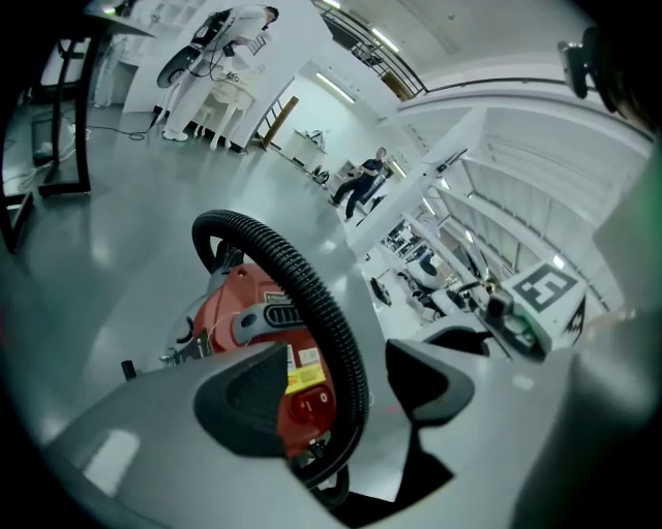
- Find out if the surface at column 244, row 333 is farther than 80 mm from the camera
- yes
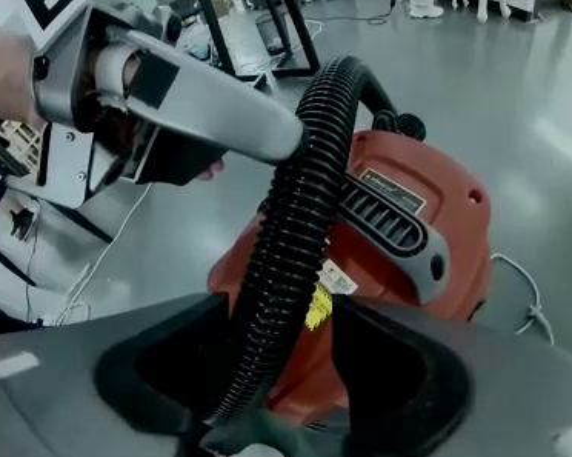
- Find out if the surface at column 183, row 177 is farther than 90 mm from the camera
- yes
